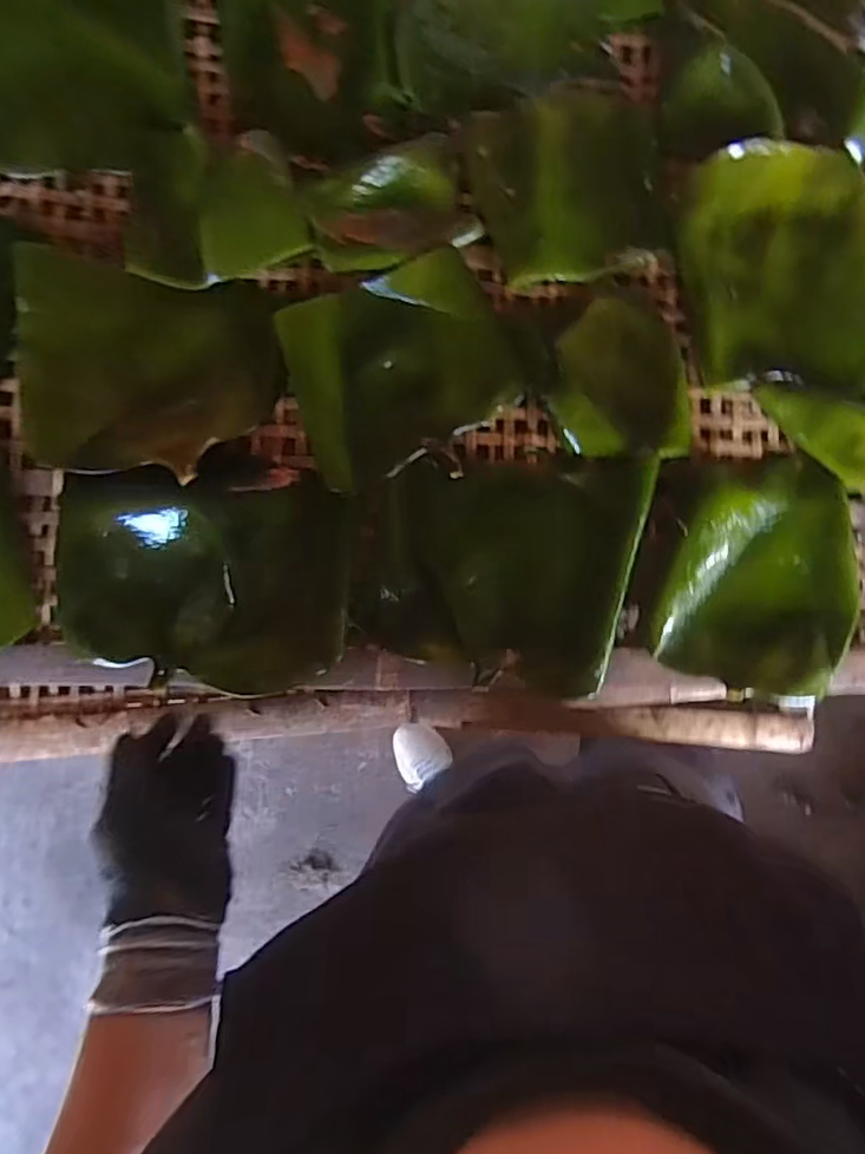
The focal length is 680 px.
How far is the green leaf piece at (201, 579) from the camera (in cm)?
55.3
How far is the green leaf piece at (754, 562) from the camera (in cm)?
57.4
